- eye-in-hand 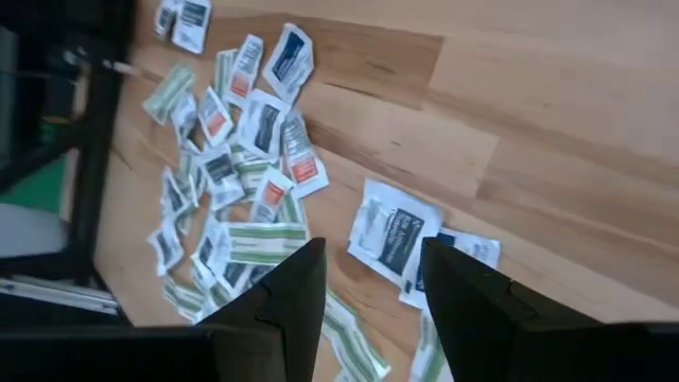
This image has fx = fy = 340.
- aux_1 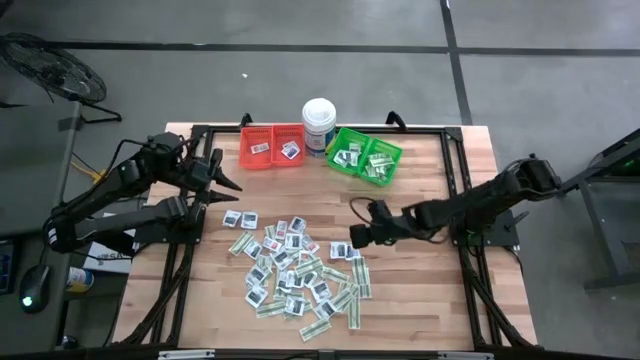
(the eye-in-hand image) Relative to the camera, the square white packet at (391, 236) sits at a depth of 214 millimetres.
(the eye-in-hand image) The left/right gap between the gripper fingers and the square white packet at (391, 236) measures 19 millimetres right.
